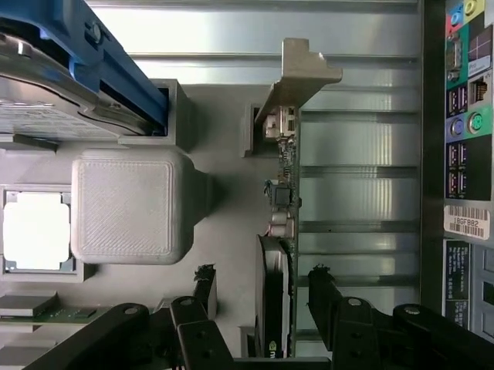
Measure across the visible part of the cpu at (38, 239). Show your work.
True size ≈ 5.4 cm
Endpoints: (38, 192), (38, 272)
Apparent size = 272 − 192 = 80 px
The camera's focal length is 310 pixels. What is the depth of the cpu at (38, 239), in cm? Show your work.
Depth = focal length × true size / apparent size = 310 × 5.4 / 80 = 20.9 cm
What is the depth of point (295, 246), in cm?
13.9
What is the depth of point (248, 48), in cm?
21.8
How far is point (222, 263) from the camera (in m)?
0.215
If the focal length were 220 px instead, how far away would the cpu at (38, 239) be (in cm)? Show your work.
Depth = focal length × true size / apparent size = 220 × 5.4 / 80 = 14.8 cm
